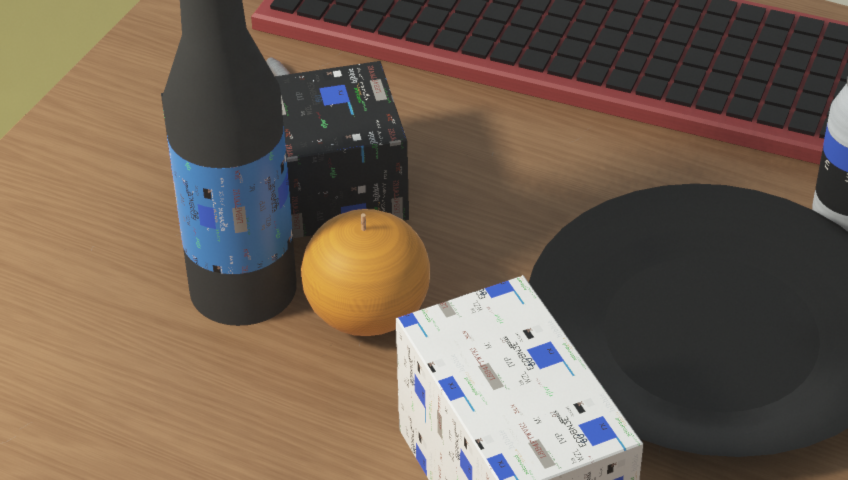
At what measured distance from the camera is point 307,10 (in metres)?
1.181

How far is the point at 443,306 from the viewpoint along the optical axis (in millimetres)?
892

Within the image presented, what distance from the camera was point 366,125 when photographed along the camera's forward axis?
1.027m

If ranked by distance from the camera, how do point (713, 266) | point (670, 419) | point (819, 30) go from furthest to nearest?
point (819, 30) → point (713, 266) → point (670, 419)

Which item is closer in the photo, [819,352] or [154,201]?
[819,352]

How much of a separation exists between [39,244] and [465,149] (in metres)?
0.259

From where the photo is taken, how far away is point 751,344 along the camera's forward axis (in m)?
0.981

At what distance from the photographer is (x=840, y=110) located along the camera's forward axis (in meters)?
1.003

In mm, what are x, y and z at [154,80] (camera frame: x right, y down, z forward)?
(-171, -101, 1157)

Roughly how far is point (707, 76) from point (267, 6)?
0.945ft

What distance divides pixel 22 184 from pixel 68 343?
0.138 meters

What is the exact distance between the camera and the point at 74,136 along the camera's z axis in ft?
3.670

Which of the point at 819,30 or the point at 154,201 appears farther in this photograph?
the point at 819,30

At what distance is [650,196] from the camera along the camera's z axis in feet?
3.426

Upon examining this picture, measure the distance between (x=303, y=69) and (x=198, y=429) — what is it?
0.302m

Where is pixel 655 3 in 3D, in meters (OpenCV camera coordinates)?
(0.150, -0.153, 1.182)

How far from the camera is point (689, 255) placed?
1.031 m
